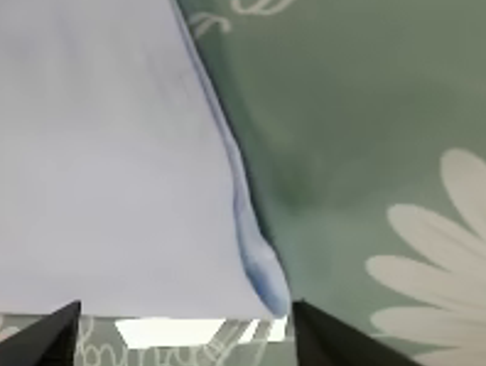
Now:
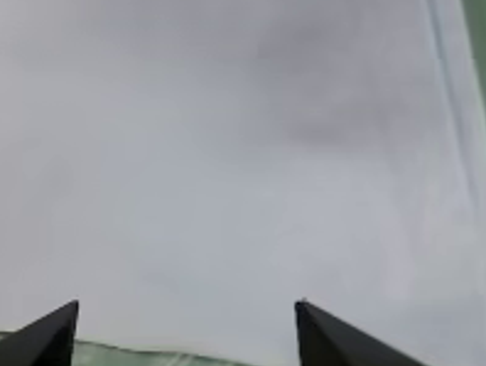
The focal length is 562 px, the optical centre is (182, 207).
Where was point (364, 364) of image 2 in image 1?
on the gripper
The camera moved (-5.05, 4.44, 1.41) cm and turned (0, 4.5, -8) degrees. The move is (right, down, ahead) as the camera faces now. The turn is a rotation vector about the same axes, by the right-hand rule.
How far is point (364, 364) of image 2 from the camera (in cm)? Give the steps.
In image 1: it moves with the camera, so can't triangulate
Depth ≈ 14.3 cm
